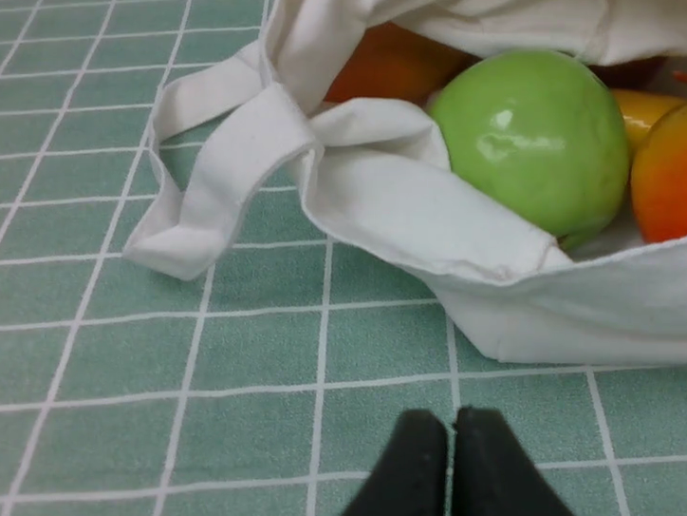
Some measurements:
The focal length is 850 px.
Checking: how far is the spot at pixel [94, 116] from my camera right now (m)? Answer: Around 0.444 m.
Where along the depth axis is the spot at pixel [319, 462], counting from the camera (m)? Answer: Depth: 0.275 m.
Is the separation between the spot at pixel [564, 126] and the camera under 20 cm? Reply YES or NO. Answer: NO
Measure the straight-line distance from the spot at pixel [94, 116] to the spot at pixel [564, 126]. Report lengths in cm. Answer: It's about 25.8 cm.
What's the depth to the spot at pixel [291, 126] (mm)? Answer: Looks like 271 mm.
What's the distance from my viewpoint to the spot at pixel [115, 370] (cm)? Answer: Approximately 31.5 cm.
